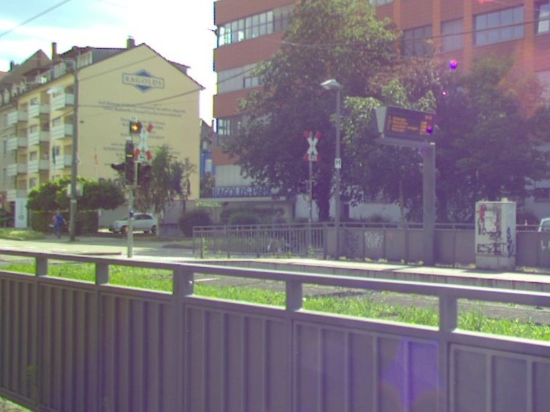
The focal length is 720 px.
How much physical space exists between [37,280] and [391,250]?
26.6 ft

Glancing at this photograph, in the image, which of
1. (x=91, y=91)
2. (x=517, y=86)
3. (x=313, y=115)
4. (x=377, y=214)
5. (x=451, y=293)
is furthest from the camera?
(x=91, y=91)

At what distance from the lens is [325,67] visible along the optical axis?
34.9 m

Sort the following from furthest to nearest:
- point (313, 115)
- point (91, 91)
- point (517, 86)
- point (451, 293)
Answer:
point (91, 91) → point (313, 115) → point (517, 86) → point (451, 293)

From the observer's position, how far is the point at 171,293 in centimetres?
1364

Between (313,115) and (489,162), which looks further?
(313,115)

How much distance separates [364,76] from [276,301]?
24549mm

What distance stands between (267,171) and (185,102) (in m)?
40.3

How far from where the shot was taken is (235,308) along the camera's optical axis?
1162 cm

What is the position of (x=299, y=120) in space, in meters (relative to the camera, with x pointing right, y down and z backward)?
(1.26, -4.08, -35.22)

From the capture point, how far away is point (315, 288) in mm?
14979

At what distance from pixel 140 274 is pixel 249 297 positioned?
645cm

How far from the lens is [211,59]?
67781 mm

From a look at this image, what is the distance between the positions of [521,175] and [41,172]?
2364 inches

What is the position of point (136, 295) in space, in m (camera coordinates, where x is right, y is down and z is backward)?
(-2.50, 1.62, -14.03)

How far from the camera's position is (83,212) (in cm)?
5341

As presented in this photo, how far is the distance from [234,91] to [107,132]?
14452 millimetres

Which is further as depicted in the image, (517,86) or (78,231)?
(78,231)

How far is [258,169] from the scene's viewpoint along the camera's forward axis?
38809 millimetres

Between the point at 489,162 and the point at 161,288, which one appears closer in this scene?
the point at 161,288

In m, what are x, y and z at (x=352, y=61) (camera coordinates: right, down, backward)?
(3.97, -7.17, -36.19)

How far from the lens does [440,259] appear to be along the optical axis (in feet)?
53.0

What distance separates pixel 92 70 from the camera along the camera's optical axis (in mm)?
71707
